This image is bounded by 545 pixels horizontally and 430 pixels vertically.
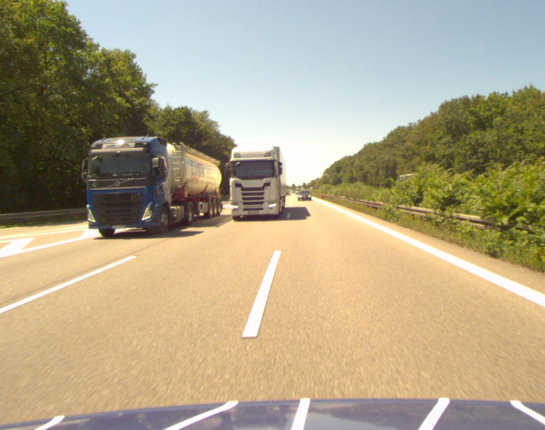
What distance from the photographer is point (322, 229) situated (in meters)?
16.4

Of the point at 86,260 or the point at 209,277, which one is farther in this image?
the point at 86,260

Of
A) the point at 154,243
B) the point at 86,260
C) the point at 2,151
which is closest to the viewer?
the point at 86,260

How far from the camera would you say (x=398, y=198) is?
17.7 metres

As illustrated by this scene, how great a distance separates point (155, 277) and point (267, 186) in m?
12.9

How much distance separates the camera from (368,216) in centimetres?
2275

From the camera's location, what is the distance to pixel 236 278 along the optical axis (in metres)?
7.99

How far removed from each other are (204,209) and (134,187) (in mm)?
7842

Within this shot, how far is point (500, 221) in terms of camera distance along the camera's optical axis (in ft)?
27.5

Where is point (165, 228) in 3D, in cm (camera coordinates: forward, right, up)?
(1629, -400, -51)

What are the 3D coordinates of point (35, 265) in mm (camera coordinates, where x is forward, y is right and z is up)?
(10496, -5624, -1202)

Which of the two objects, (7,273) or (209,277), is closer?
(209,277)

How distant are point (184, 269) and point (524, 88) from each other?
84068mm

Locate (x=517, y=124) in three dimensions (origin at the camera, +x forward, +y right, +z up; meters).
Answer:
(59.35, 37.93, 13.89)

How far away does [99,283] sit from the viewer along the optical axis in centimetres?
815

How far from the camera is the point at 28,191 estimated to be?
35115 mm

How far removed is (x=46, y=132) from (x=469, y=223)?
1154 inches

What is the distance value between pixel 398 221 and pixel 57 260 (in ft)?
40.5

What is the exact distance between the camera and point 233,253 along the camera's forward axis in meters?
11.1

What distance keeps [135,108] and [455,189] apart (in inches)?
1491

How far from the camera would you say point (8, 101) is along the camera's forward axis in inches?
1113

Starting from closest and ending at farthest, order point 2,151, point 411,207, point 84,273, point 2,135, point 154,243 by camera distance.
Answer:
point 84,273
point 154,243
point 411,207
point 2,151
point 2,135

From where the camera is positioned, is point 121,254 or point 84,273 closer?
point 84,273
